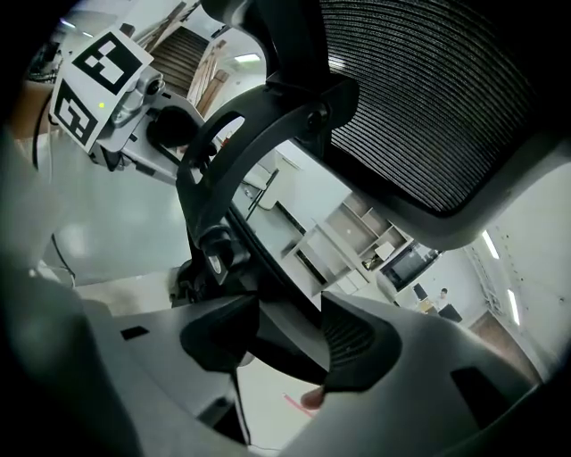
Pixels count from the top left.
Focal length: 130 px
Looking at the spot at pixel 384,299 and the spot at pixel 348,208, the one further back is the spot at pixel 384,299.
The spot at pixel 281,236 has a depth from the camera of 1.78 meters.
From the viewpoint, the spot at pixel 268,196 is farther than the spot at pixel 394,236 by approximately 0.49 meters.
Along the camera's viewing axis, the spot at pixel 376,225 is 1.43 meters out.
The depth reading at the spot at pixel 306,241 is 1.78 meters.
